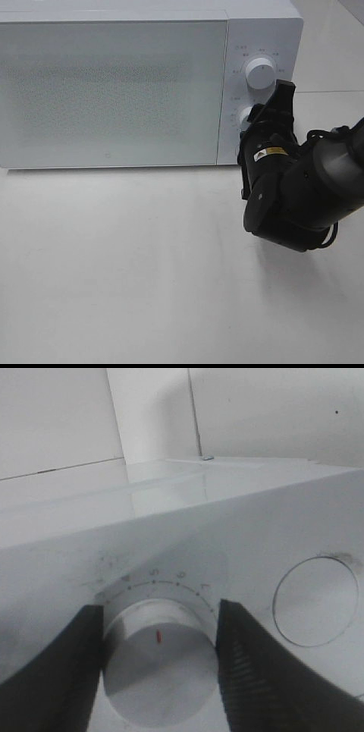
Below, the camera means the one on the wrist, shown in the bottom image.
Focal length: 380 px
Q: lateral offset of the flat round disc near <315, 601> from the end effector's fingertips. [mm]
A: right 57
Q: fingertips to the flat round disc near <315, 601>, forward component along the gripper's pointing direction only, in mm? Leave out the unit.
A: 20
